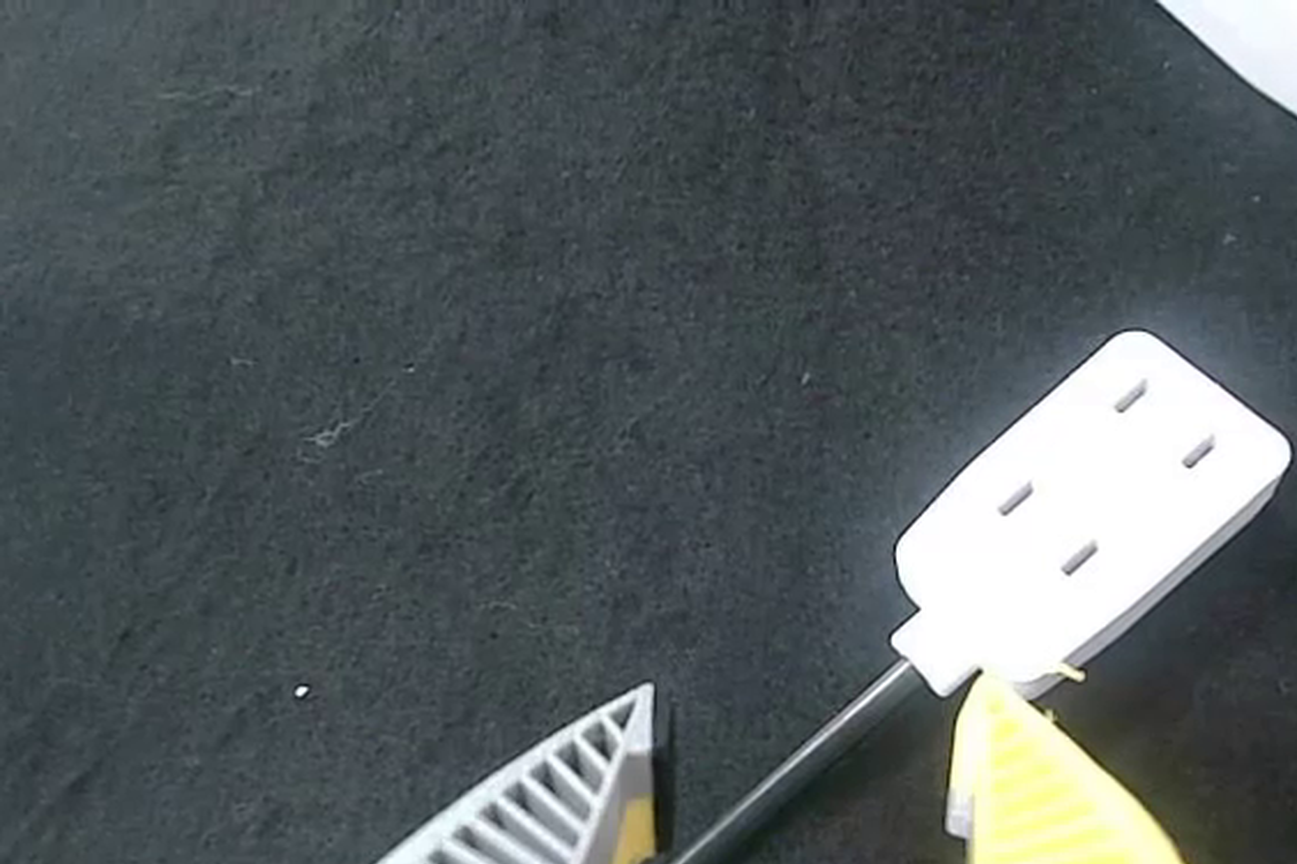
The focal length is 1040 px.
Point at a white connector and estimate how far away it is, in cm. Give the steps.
Position in the image: (1139, 466)
Endpoints: (914, 665), (1225, 389)
Apparent span = √((1225 - 914)² + (665 - 389)²) = 416 px
Physical span ≈ 5.6 cm
Depth = focal length × physical span / apparent span = 1040 × 5.6 / 416 = 14.0 cm
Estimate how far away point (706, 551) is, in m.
0.175
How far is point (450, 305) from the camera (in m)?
0.205
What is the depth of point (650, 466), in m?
0.183
